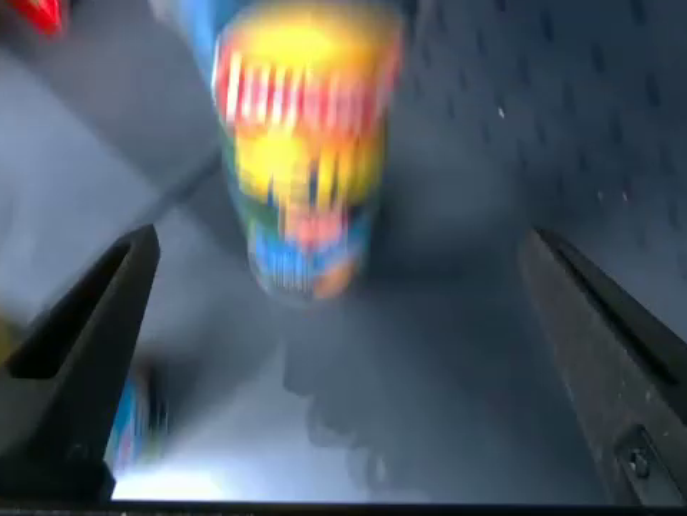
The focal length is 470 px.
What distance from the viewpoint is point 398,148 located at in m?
0.29

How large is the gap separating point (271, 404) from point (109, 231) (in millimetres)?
135

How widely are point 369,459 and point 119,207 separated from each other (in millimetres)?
194

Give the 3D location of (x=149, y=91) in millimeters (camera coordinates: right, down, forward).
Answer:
(-127, -109, 296)

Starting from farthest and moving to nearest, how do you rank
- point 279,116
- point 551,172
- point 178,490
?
point 551,172 → point 178,490 → point 279,116

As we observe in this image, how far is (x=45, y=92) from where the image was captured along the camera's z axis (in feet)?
0.96

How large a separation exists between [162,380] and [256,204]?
129 millimetres

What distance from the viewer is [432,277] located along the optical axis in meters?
0.26

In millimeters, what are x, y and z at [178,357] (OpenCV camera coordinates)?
(-85, 51, 234)

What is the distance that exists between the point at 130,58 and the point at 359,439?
0.28m

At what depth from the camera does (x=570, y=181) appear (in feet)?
0.86

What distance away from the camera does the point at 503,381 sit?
242 millimetres

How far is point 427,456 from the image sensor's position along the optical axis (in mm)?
226

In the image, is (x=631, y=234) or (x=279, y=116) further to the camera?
(x=631, y=234)

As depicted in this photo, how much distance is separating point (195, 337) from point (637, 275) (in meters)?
0.24

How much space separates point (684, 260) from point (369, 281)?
156 mm

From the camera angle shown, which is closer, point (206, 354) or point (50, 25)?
point (206, 354)

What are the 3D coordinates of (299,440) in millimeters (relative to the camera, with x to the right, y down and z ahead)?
(-21, 87, 224)

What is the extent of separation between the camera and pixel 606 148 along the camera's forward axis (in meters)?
0.24

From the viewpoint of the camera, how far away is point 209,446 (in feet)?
0.72

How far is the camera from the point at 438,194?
276 millimetres

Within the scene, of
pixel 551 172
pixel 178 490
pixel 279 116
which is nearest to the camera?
pixel 279 116
